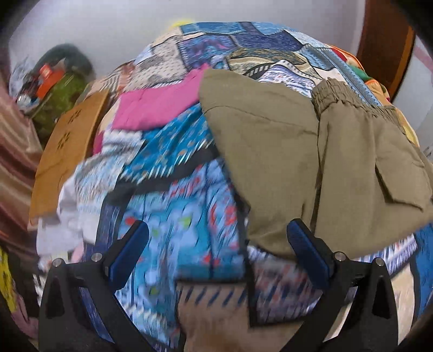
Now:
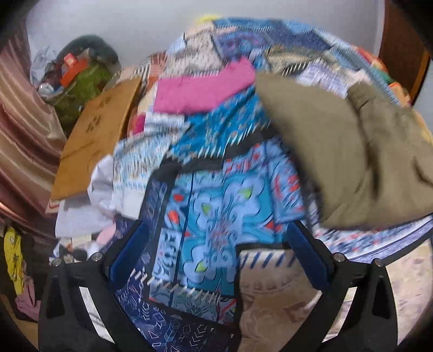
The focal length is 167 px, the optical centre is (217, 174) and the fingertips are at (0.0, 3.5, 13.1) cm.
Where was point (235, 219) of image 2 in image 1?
[172, 251]
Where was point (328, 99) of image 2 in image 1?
[284, 102]
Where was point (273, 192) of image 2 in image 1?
[209, 224]
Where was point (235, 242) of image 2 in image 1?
[173, 273]
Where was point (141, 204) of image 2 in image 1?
[97, 228]
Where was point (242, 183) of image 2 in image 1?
[183, 210]
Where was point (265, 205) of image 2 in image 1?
[202, 236]
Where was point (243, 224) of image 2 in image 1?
[178, 257]
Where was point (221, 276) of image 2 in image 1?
[167, 303]
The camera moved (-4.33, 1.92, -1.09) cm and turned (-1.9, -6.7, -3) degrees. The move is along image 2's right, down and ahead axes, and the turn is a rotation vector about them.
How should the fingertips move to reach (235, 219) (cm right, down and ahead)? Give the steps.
Match in image 1: (172, 251)
Lens distortion: too large to triangulate
Depth by eye ≈ 14.9 cm
Right of the camera = (x − centre x) × depth / focal length = (235 − 217) × 14.9 / 167 = 1.6 cm
Down from the camera = (y − centre y) × depth / focal length = (219 − 174) × 14.9 / 167 = 4.0 cm
Offset = (right, down, depth) − fingertips = (1.6, 4.0, 14.9) − (0.0, 3.5, 13.1) = (1.6, 0.5, 1.8) cm
Would closing now pinch that exact spot? no
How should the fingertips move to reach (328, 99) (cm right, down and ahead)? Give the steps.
Match in image 1: (284, 102)
Lens distortion: too large to triangulate
Depth by eye ≈ 14.5 cm
Right of the camera ≈ 12.8 cm
Down from the camera ≈ -8.6 cm
Offset = (right, down, depth) − fingertips = (12.8, -8.6, 14.5) − (0.0, 3.5, 13.1) = (12.8, -12.1, 1.4) cm
Would closing now pinch that exact spot? no
